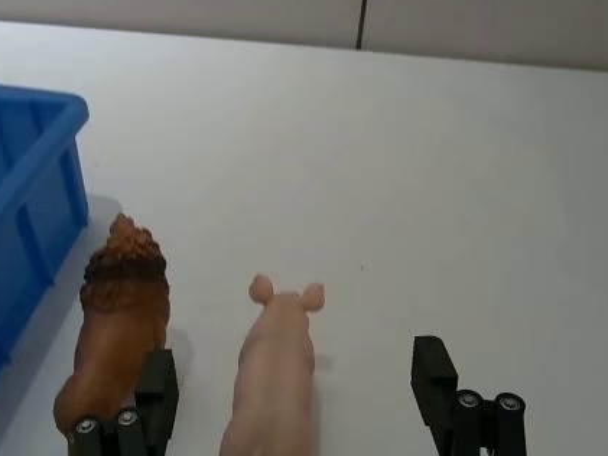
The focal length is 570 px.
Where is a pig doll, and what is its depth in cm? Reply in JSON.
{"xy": [269, 440], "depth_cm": 18.5}
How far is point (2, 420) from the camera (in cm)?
23.2
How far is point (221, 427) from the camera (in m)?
0.236
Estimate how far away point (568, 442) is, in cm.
23.6
